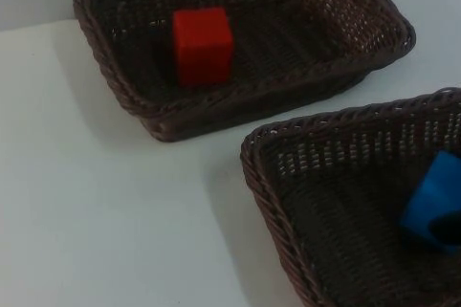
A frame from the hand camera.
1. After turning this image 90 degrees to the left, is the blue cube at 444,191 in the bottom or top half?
Top
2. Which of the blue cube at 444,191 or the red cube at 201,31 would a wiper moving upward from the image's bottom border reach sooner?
The blue cube
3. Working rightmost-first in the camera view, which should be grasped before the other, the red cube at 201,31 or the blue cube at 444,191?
The blue cube
